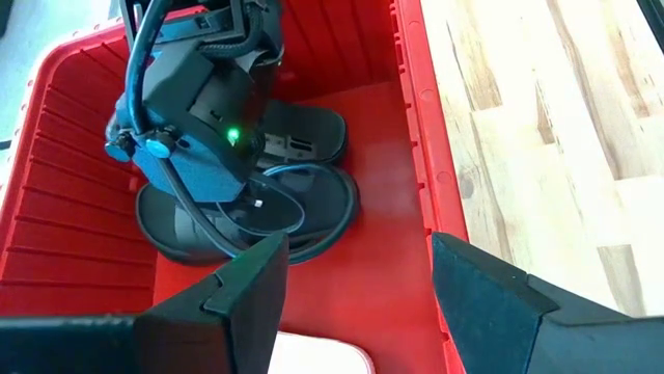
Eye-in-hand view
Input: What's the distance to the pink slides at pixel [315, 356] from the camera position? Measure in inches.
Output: ~15.3 in
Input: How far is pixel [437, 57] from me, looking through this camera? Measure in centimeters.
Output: ~47.6 cm
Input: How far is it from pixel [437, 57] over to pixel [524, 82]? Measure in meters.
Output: ~0.120 m
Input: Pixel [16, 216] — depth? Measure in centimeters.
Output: ~32.8 cm
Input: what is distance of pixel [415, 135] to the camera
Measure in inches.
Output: ~9.1 in
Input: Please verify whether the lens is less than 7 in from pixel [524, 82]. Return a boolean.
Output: false
